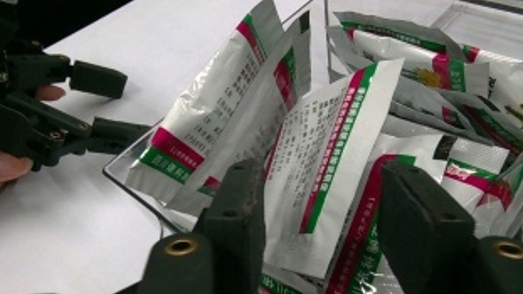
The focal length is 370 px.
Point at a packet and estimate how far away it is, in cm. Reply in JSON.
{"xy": [333, 121], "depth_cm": 11.4}
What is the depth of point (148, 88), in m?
0.32
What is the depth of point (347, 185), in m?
0.10
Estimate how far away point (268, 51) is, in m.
0.14
